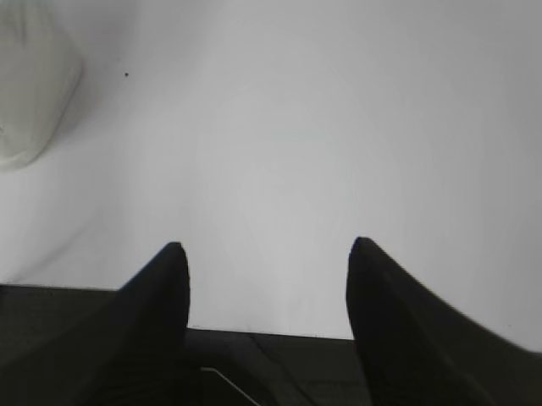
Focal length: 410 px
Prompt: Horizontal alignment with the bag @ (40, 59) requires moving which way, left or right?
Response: left

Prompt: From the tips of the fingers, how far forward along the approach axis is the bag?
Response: roughly 23.1 cm

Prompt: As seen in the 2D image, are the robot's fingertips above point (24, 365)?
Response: yes

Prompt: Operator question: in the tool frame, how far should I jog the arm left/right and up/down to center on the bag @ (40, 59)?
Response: left 16.7 cm and up 3.1 cm

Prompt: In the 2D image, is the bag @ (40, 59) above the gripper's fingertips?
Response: yes

